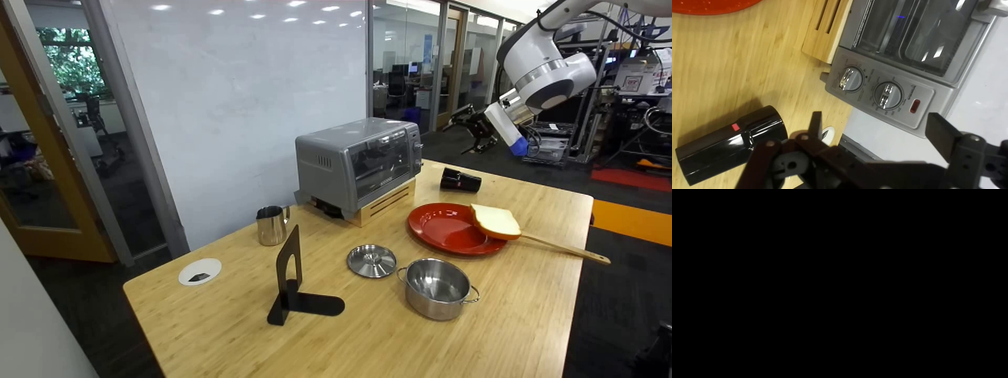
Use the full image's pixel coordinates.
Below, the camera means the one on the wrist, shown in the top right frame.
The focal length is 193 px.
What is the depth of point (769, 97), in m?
0.347
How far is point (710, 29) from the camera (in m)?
0.234
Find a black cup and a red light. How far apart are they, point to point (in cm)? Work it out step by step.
Black cup: pixel (732, 143), depth ~ 27.1 cm
Red light: pixel (915, 105), depth ~ 27.1 cm
Gap across the image ~ 26.2 cm
Depth gap = 27.1 - 27.1 = 0.0 cm
Total distance = sqrt(gap across the image**2 + depth gap**2) = sqrt(26.2**2 + 0.0**2) = 26.2 cm
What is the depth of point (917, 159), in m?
0.724
